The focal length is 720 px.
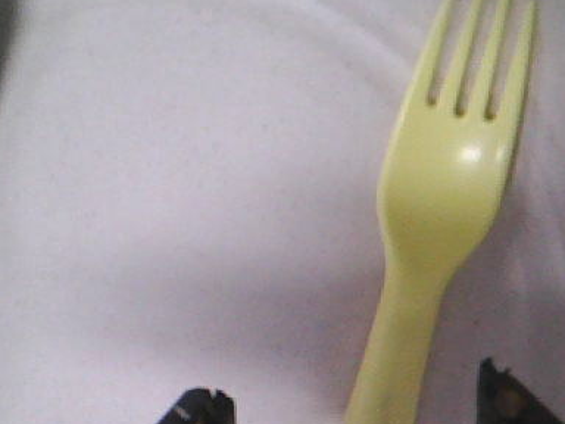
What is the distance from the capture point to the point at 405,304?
0.504ft

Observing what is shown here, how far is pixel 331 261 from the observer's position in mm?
163

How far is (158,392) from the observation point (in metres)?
0.17

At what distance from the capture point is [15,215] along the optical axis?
172mm

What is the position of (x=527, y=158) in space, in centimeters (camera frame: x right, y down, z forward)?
(5.1, -1.1, 14.9)

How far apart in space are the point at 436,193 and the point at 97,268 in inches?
3.11

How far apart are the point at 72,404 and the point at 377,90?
10.1 centimetres

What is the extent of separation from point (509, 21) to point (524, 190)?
3.5cm

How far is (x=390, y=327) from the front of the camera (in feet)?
0.51

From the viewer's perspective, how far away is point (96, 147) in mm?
168

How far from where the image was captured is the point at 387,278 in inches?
6.13

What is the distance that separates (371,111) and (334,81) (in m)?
0.01

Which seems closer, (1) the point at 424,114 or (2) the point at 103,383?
(1) the point at 424,114

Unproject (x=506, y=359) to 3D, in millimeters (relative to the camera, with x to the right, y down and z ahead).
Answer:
(50, 33, 156)

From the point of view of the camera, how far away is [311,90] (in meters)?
0.16

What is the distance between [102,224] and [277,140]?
0.04m

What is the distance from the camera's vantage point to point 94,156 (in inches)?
6.62

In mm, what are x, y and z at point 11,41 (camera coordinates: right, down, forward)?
(-60, -37, 168)

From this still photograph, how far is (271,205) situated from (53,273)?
0.05 m
